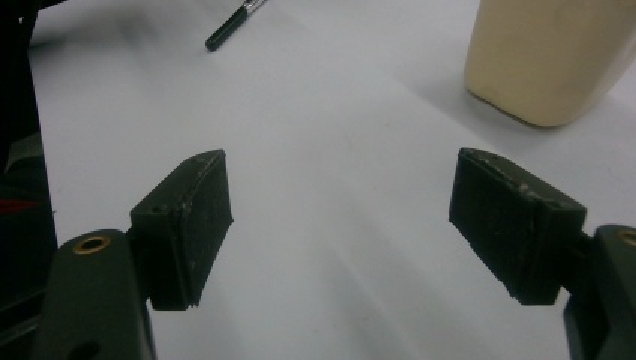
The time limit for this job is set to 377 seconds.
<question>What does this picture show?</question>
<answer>Two dark gripper fingers are spread open above a white surface, with a beige container and a thin dark-handled object farther back.</answer>
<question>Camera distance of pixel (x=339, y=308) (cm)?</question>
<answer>16.6 cm</answer>
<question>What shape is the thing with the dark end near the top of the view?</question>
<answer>Long and thin, like a rod</answer>
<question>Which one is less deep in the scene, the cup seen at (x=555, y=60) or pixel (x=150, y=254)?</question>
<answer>Pixel (x=150, y=254)</answer>
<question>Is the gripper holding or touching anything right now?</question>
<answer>No, the gripper is open and nothing is between its fingers.</answer>
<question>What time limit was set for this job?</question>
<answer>377 seconds</answer>
